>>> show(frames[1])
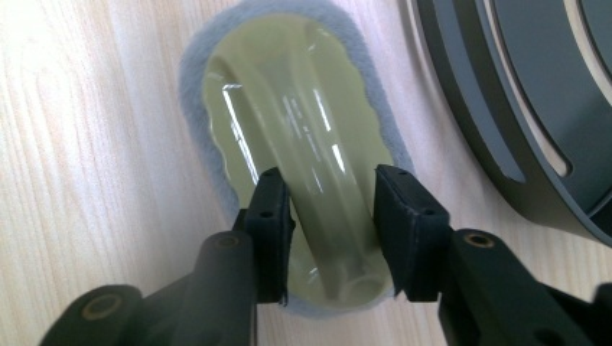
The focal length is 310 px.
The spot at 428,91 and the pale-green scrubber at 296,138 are 8.6 centimeters apart.
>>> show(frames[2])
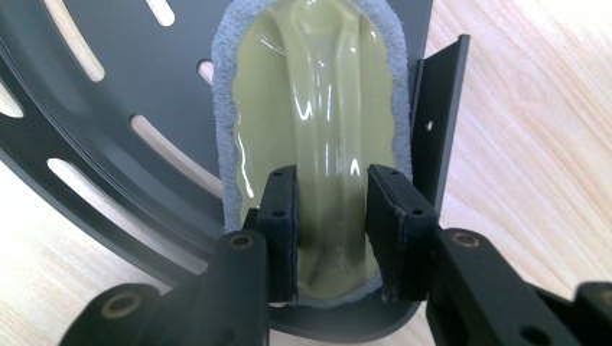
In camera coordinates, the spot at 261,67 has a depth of 10.1 centimeters.
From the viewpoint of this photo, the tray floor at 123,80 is 14.2 centimeters away.
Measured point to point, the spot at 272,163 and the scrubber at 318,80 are 3.3 centimeters apart.
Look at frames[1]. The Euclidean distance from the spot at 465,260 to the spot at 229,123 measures 8.1 centimeters.
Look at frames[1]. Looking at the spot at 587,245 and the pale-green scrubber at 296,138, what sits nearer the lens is the pale-green scrubber at 296,138.
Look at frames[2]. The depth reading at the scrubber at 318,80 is 9.1 centimeters.
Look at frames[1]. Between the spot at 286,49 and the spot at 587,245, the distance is 18.1 centimeters.
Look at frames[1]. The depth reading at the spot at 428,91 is 14.8 centimeters.
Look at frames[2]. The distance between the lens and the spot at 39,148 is 12.2 centimeters.
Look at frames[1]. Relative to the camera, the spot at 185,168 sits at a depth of 14.7 centimeters.
